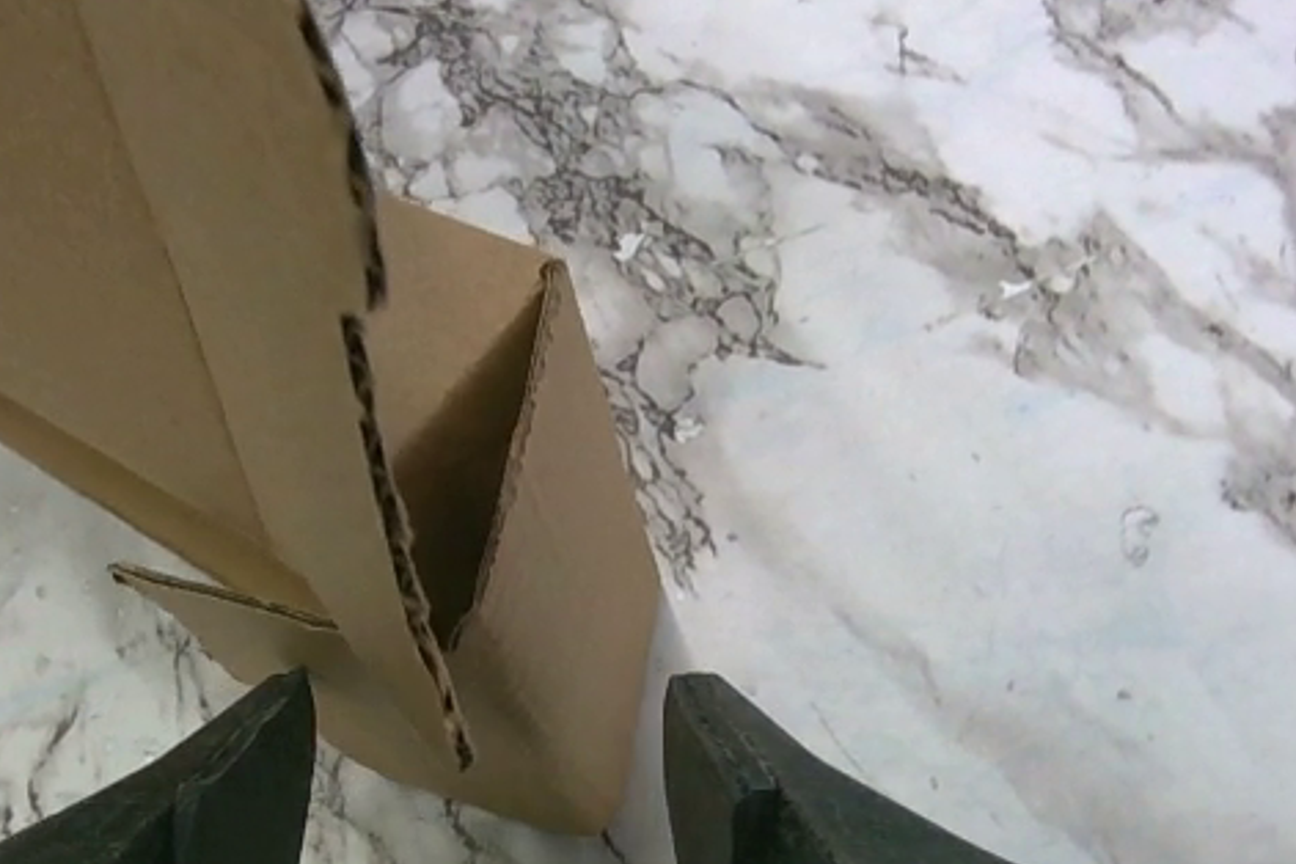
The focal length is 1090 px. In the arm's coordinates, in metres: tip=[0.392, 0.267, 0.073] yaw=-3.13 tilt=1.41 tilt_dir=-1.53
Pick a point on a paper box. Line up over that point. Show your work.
Paper box: pixel (361, 427)
Where the gripper would land: (486, 691)
Error right in the picture ≈ 0.006 m, ignoring height (the point only appears left of the landing spot because of the viewpoint)
Error up in the picture ≈ -0.006 m, ignoring height (the point only appears above the landing spot because of the viewpoint)
Picture right, in the arm's axes = (cos(yaw), sin(yaw)) = (cos(-3.13), sin(-3.13)) = (-1.000, -0.012)
Picture up, in the arm's axes = (-sin(yaw), cos(yaw)) = (0.012, -1.000)
Move = error right * picture right + error up * picture up = 0.006 * (-1.000, -0.012) + (-0.006) * (0.012, -1.000) = (-0.006, 0.006) m
Target = tip + move = (0.392, 0.267) + (-0.006, 0.006) = (0.386, 0.273) m
Length of the move = sqrt((-0.006)^2 + 0.006^2) = 0.008 m
Lined up before the move (within 0.02 m)? 0.008 < 0.02, so yes
